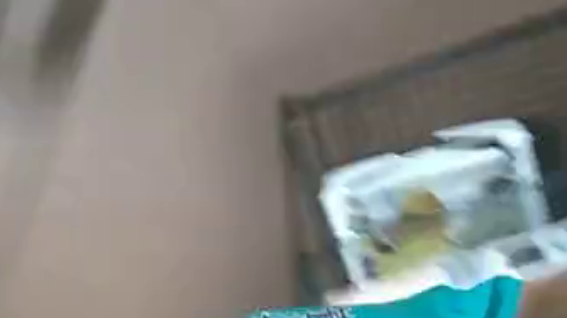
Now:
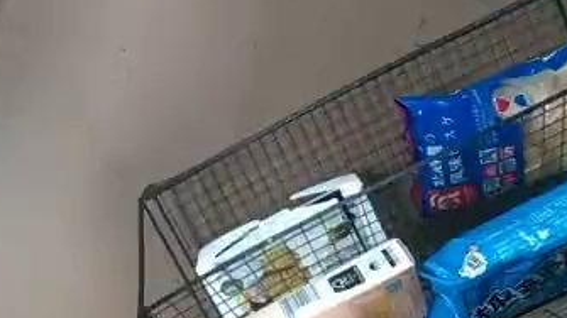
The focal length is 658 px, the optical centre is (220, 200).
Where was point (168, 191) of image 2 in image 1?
[307, 111]
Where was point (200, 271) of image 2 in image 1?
[326, 200]
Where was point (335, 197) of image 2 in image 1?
[495, 145]
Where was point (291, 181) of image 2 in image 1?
[442, 116]
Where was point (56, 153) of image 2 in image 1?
[189, 46]
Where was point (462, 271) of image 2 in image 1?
out of view
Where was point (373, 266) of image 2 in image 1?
[557, 245]
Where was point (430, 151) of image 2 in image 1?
out of view
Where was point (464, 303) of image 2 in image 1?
out of view
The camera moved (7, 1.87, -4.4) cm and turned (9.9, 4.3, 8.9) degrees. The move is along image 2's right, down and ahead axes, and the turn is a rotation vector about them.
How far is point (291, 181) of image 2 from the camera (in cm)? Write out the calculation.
Match in image 1: (442, 116)
Lens distortion: small
Without the rotation = (442, 116) rotated by (-9.9, -4.3, -8.9) degrees = (380, 202)
Shift in x = 380 - 291 = 89 px
Pixels from centre = 380 - 220 = 160 px
Depth = (focal length * move right - pixels from centre * move ahead) / shift = (658 * 7 - 160 * (-4.4)) / 89 = (4606 - (-704)) / 89 = 5310 / 89 = 59.7 cm
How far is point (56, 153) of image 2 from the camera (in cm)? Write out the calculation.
Match in image 1: (189, 46)
Lens distortion: small
Without the rotation = (189, 46) rotated by (-9.9, -4.3, -8.9) degrees = (126, 172)
Shift in x = 126 - 56 = 70 px
Pixels from centre = 126 - 220 = -94 px
Depth = (focal length * move right - pixels from centre * move ahead) / shift = (658 * 7 - (-94) * (-4.4)) / 70 = (4606 - 413.6) / 70 = 4192.4 / 70 = 59.9 cm
